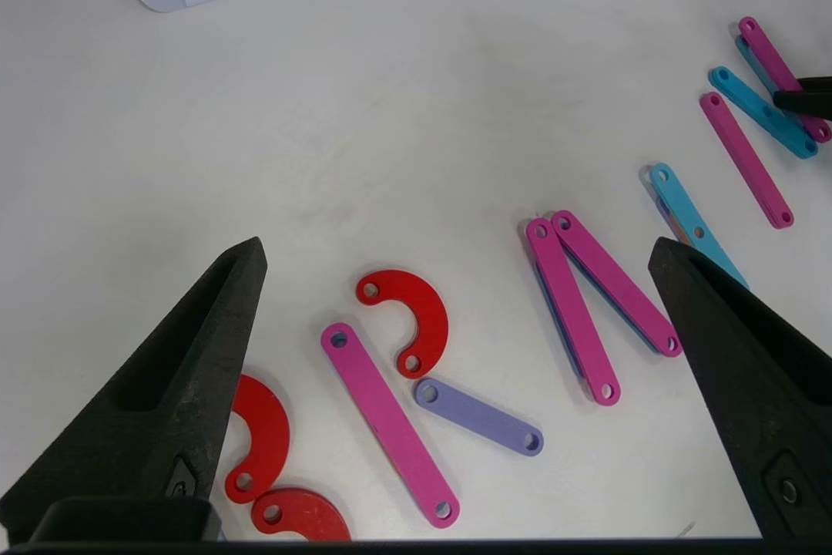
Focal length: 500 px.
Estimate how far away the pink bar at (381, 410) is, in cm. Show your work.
True size ≈ 13.0 cm
Endpoints: (330, 326), (450, 524)
Apparent size = sqrt((450 - 330)^2 + (524 - 326)^2) = 232 px
Depth = focal length * true size / apparent size = 500 * 13.0 / 232 = 28.0 cm
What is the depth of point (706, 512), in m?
0.326
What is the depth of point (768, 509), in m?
0.083
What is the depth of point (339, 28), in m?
0.342
